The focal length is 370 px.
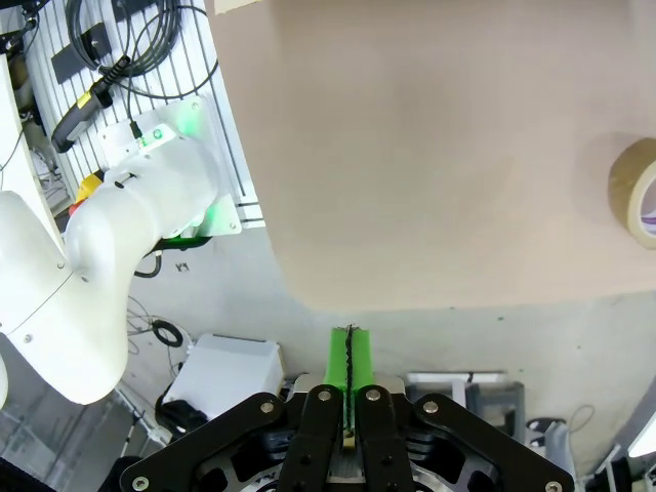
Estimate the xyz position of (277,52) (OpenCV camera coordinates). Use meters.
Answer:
(-0.052, -0.200, 0.328)

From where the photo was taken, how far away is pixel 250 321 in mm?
1802

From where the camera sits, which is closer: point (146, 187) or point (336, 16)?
point (336, 16)

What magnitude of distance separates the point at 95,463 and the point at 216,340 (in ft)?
6.29

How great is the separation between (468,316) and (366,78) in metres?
1.39

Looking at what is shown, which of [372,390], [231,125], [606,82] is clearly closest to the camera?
[372,390]

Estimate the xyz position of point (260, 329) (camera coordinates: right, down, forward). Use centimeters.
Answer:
(-34.6, 36.8, 181.8)

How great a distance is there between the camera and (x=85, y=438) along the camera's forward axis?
2331mm

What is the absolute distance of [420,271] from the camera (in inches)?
17.07

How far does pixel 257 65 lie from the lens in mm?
338

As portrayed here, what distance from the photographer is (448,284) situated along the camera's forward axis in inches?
17.18

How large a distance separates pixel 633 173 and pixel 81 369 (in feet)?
1.97

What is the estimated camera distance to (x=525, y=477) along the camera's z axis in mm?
68

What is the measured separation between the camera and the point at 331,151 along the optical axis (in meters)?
0.38

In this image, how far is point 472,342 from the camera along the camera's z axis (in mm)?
1603

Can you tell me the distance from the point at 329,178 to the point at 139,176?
252 mm

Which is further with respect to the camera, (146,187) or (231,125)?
(231,125)

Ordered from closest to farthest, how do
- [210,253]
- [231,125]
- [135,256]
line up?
[135,256]
[231,125]
[210,253]

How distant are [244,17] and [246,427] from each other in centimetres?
36.4

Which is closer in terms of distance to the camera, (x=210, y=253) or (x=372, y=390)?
(x=372, y=390)

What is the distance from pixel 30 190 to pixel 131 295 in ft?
4.70

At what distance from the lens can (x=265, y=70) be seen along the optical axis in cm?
33.9

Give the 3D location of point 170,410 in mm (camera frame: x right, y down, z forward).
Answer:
(-770, 747, 1582)
